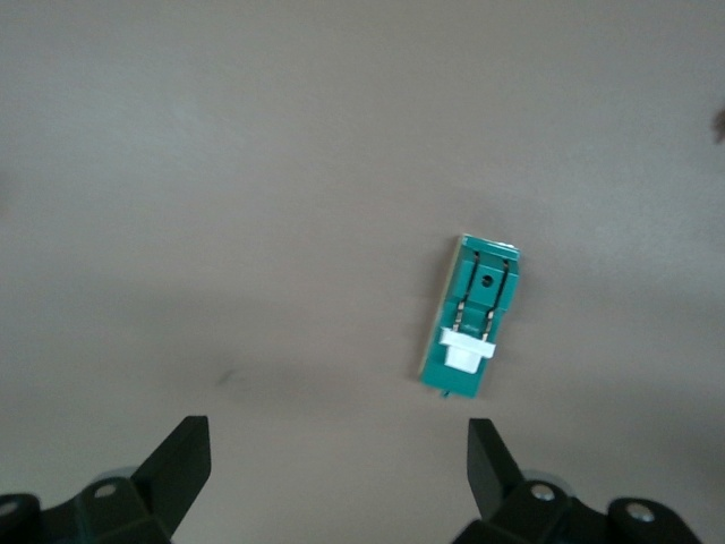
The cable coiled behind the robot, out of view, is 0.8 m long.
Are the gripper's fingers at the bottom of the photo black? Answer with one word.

Yes

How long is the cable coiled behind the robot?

It's 0.8 m long.

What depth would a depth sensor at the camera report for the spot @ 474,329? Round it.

The camera is 0.32 m from the spot @ 474,329.

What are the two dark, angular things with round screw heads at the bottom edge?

They are the fingers of the gripper.

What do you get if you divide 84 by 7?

Dividing 84 by 7 gives 12.

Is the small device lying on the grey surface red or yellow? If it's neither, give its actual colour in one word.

Teal

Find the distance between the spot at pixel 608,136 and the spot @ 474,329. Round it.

About 0.19 m, straight-line.

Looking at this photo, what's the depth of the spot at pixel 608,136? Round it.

The spot at pixel 608,136 sits about 0.34 m away.

